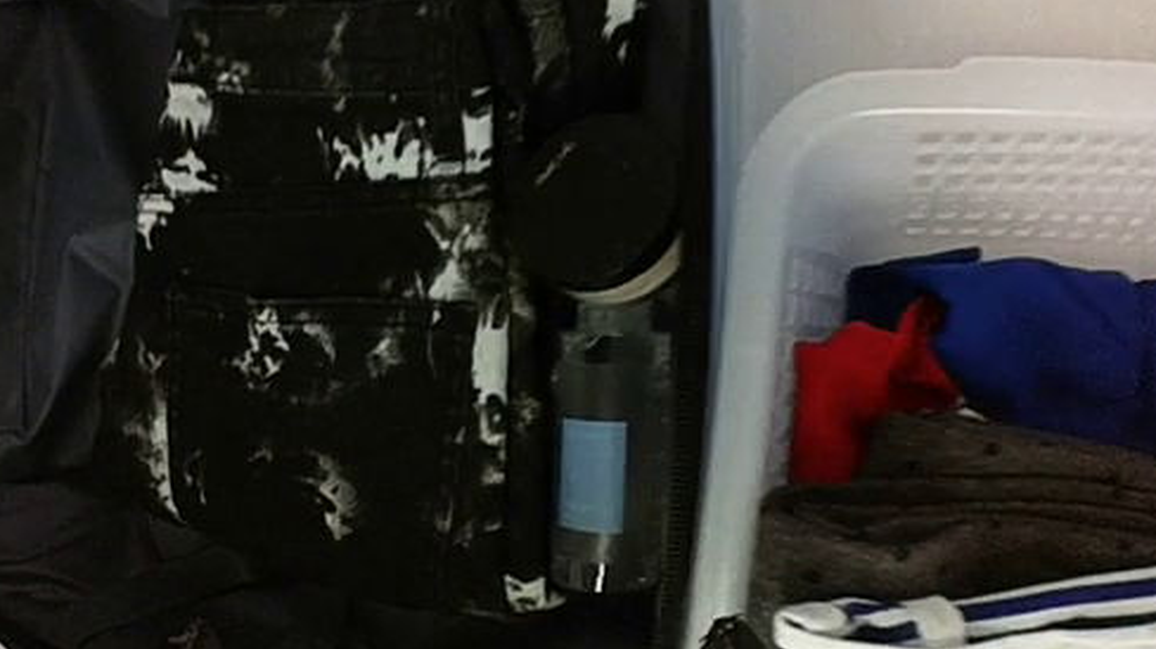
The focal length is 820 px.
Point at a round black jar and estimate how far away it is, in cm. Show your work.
Location: (600, 197)
Endpoints: (594, 117), (594, 301)
Apparent size = 301 - 117 = 184 px
Physical size ≈ 6.3 cm
Depth = focal length · physical size / apparent size = 820 · 6.3 / 184 = 28.1 cm
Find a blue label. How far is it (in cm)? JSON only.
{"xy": [598, 470], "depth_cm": 27.2}
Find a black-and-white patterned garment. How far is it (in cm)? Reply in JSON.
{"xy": [344, 304], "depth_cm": 31.7}
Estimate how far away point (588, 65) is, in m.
0.29
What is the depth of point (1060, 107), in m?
0.18
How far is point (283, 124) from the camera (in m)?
0.34
